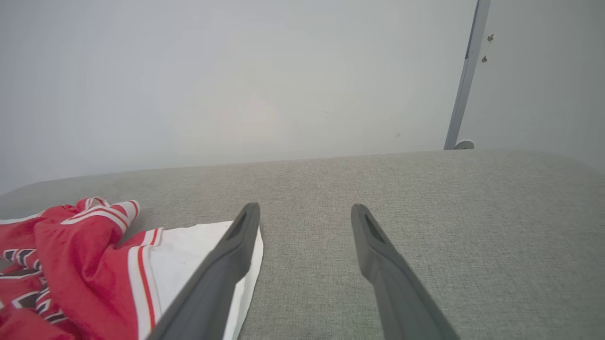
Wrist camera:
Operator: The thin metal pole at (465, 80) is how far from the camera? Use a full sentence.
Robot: From where the picture was taken, the thin metal pole at (465, 80) is about 46.3cm away.
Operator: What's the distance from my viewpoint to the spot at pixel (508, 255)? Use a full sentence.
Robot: The camera is separated from the spot at pixel (508, 255) by 18.6cm.
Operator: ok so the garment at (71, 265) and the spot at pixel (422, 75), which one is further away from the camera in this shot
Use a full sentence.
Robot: Of the garment at (71, 265) and the spot at pixel (422, 75), the more distant from the viewpoint is the spot at pixel (422, 75).
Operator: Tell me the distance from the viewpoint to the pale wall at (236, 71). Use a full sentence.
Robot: The z-distance from the camera to the pale wall at (236, 71) is 44.4cm.
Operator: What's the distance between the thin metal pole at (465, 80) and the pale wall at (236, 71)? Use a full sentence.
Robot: The 3D distance between the thin metal pole at (465, 80) and the pale wall at (236, 71) comes to 45.4cm.
